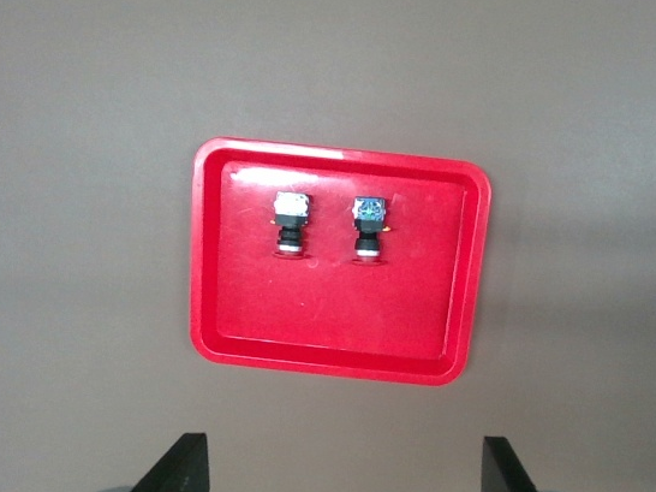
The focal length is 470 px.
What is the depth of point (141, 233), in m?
0.56
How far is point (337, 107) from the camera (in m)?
0.53
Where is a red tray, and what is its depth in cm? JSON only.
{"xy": [324, 313], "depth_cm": 57.9}
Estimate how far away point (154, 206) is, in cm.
55.5
